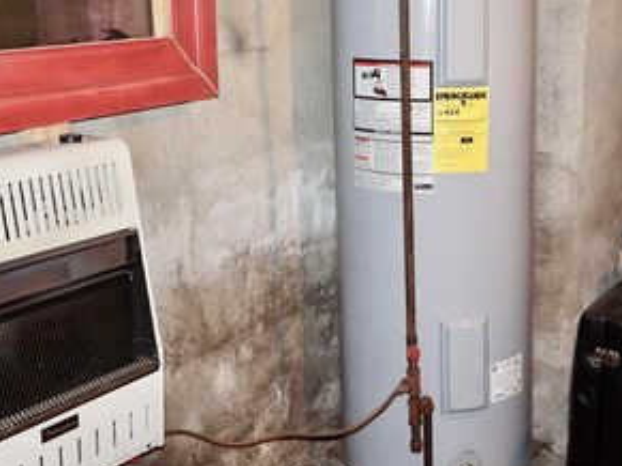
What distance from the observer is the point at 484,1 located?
7.62 ft

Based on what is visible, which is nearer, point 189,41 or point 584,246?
point 189,41

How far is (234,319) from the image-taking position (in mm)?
2584

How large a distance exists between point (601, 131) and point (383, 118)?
844mm

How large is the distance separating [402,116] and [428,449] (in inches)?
37.8

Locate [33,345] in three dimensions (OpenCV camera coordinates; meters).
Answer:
(-0.53, 0.21, 1.78)

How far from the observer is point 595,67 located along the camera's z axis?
2736mm

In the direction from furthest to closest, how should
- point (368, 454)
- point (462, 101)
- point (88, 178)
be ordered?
point (368, 454)
point (462, 101)
point (88, 178)

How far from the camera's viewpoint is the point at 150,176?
224 cm

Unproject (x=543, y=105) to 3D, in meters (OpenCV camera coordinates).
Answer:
(0.74, -0.40, 2.78)

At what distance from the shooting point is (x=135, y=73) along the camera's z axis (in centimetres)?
203

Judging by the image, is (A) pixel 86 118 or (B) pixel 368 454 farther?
(B) pixel 368 454

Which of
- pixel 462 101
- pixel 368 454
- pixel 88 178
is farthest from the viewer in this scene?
pixel 368 454

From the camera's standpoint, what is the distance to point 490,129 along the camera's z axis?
95.3 inches

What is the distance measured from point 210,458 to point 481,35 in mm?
1395

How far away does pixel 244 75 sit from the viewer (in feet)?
8.06

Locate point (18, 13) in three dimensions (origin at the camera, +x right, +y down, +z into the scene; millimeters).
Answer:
(-587, -442, 1817)

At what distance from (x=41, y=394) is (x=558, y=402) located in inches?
71.5

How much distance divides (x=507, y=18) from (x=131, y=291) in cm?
123

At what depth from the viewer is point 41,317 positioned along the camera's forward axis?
1.79 meters

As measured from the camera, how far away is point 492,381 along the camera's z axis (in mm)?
2642

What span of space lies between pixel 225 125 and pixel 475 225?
29.2 inches
